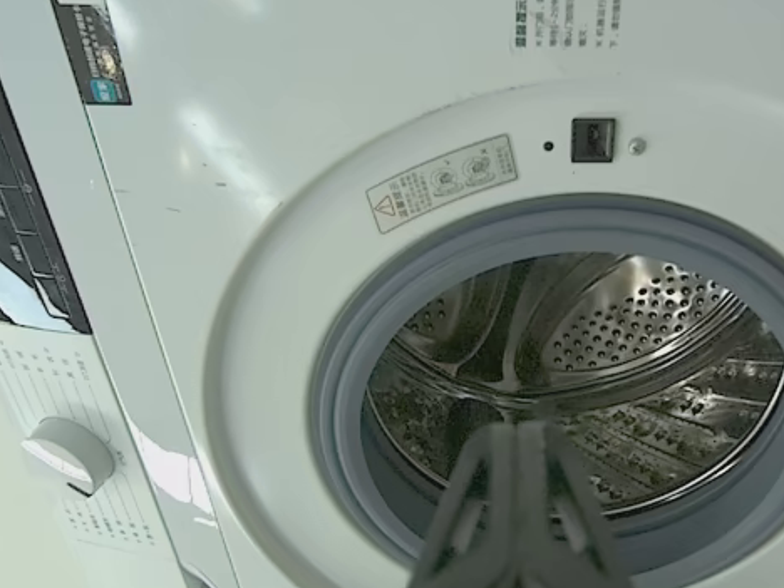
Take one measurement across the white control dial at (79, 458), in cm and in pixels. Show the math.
Real size: about 5.3 cm
Endpoints: (39, 425), (106, 480)
Size in the image = sqrt((106 - 39)^2 + (480 - 425)^2) = 87 px
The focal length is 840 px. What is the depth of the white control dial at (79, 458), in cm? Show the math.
Distance = focal length * real size / size in the image = 840 * 5.3 / 87 = 51.2 cm
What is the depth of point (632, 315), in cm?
84.1
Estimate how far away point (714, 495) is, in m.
0.658
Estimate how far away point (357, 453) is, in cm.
55.0
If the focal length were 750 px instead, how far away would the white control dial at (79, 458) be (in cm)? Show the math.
Distance = focal length * real size / size in the image = 750 * 5.3 / 87 = 45.7 cm
